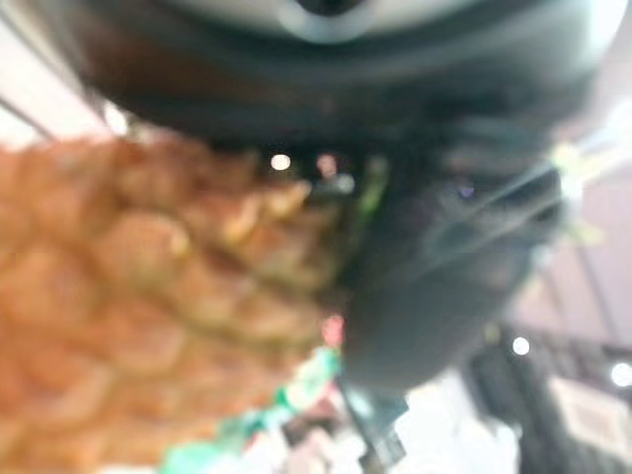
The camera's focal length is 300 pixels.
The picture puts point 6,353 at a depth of 6.1 centimeters.
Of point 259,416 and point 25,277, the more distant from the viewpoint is point 259,416.
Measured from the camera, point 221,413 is 7.0 centimeters away.
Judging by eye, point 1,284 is 6.3 centimeters from the camera.
